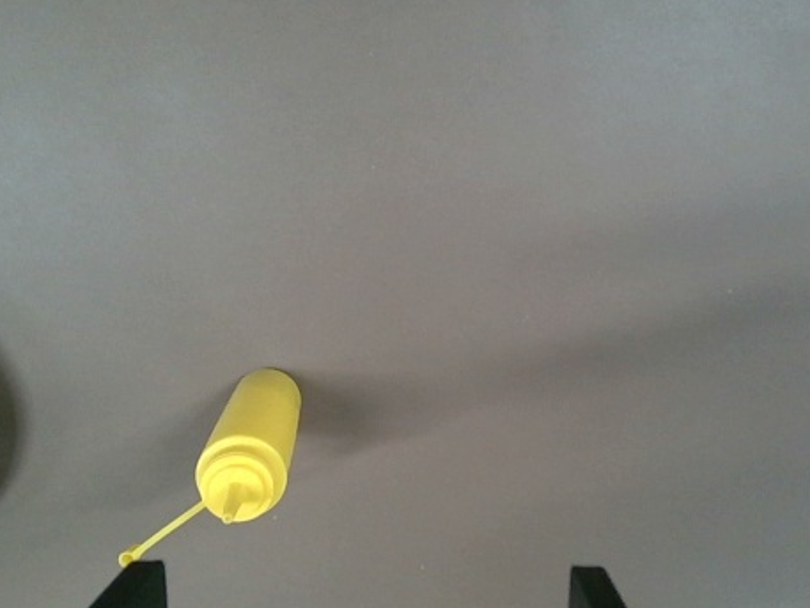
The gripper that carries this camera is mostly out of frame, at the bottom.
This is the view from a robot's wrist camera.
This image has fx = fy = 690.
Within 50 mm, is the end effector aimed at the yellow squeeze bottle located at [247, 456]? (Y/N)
N
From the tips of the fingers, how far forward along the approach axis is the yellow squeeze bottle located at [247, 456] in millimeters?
Along the tool axis, the yellow squeeze bottle located at [247, 456] sits beyond the tool tip by 191 mm.
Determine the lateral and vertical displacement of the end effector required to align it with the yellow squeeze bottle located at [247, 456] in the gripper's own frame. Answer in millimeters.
In the tool frame, pointing the fingers straight at the yellow squeeze bottle located at [247, 456] calls for a shift of 77 mm left and 28 mm down.
